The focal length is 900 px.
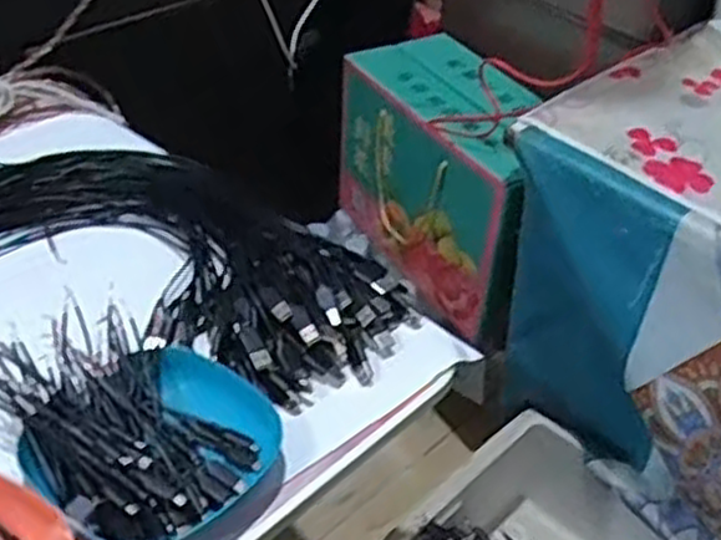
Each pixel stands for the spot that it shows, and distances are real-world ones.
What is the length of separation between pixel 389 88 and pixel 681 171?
37.2cm

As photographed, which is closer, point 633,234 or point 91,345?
point 91,345

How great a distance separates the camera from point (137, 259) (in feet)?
2.377

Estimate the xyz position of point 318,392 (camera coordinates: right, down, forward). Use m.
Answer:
(-0.029, 0.085, 0.624)

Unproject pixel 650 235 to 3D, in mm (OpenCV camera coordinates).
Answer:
(269, -32, 824)

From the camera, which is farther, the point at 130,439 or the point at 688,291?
the point at 688,291

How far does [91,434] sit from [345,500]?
642 mm

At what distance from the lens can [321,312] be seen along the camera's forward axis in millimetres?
648

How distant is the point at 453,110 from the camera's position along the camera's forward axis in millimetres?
1058

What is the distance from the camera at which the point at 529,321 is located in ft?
3.296

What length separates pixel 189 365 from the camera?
0.610 metres

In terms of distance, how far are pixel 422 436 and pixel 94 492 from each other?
77.4 cm

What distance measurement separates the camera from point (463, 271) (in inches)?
41.67

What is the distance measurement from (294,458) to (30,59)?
0.550 m

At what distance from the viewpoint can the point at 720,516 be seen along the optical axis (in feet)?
2.882

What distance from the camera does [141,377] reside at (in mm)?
594

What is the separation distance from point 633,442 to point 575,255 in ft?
0.757

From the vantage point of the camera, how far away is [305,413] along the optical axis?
0.611m

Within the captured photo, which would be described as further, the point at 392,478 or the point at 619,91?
the point at 392,478

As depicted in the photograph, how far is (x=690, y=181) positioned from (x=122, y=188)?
0.521 m

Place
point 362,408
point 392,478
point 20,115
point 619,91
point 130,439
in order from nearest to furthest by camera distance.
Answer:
point 130,439
point 362,408
point 20,115
point 619,91
point 392,478

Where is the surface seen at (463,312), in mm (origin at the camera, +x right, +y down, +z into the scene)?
(126, 52, 1088)

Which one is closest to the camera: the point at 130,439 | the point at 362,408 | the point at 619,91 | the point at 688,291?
the point at 130,439
